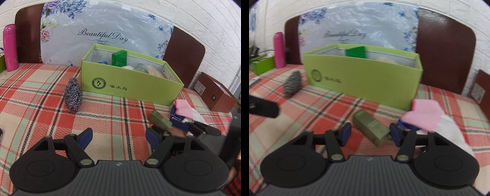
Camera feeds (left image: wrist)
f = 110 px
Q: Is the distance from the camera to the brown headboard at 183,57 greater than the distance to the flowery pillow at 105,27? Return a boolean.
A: True
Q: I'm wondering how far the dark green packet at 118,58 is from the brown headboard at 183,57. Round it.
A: About 0.29 m.
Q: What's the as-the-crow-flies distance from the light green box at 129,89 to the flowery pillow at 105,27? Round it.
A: About 0.23 m.
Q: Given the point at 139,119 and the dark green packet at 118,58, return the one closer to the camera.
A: The point at 139,119.
